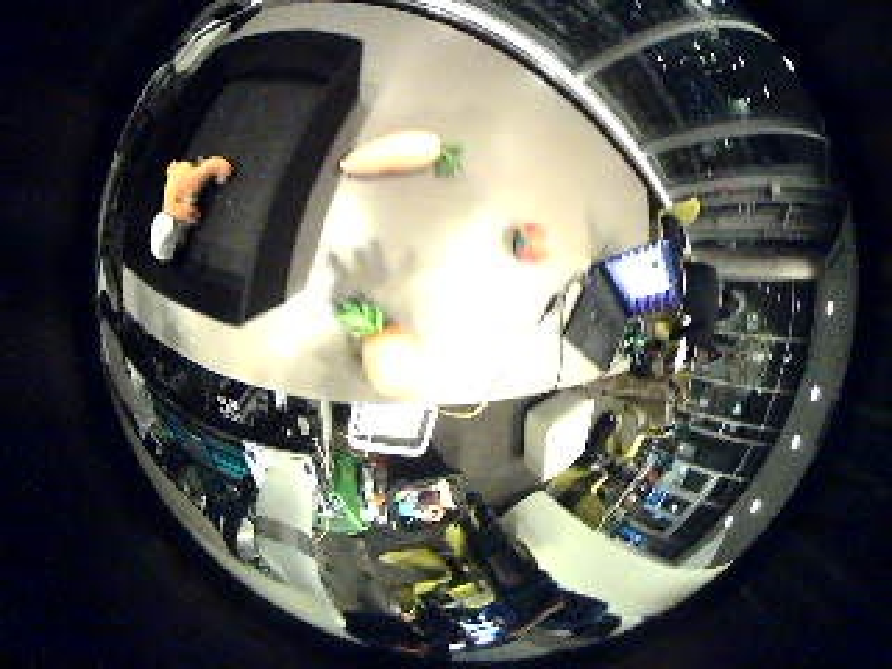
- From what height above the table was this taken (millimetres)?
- The camera is at 362 mm.
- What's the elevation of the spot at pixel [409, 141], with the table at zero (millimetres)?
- It's 57 mm up.
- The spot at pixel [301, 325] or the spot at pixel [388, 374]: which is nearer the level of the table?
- The spot at pixel [301, 325] is lower.
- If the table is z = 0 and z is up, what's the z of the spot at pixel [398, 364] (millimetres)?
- Its height is 80 mm.
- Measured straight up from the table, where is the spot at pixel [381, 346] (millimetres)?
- It's 76 mm up.
